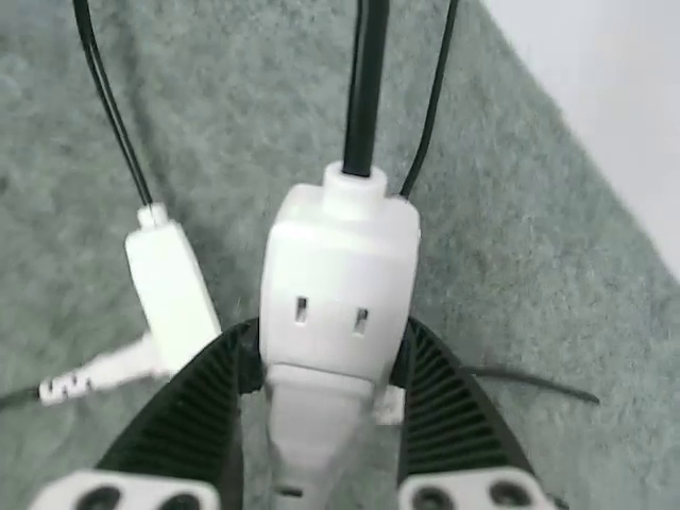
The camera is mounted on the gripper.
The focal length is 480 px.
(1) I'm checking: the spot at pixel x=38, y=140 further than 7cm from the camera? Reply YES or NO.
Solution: YES
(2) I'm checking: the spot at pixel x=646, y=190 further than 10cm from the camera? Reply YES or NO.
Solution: YES
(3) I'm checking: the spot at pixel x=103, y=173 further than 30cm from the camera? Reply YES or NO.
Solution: NO
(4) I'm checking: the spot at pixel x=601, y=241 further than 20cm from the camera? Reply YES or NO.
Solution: YES
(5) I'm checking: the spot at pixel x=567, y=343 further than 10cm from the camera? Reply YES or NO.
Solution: YES
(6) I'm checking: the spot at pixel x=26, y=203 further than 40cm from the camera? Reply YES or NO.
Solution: NO
